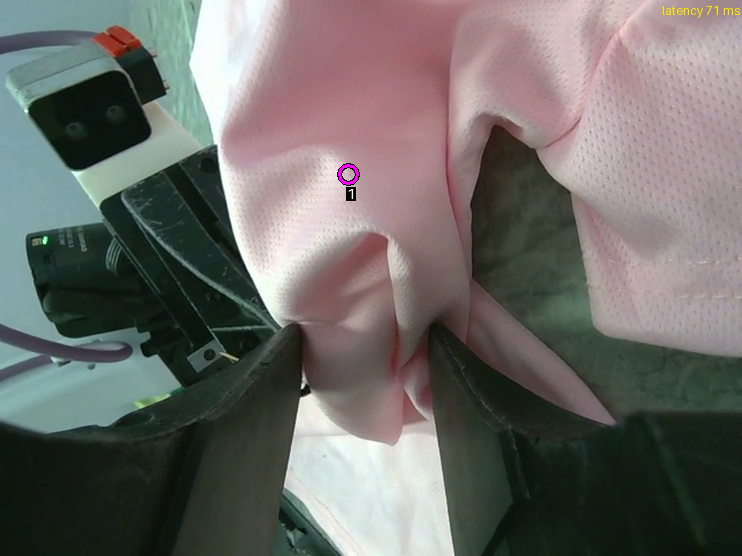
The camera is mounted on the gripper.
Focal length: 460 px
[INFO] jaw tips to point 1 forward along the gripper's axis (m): 0.010
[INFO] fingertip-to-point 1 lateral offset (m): 0.003 to the left
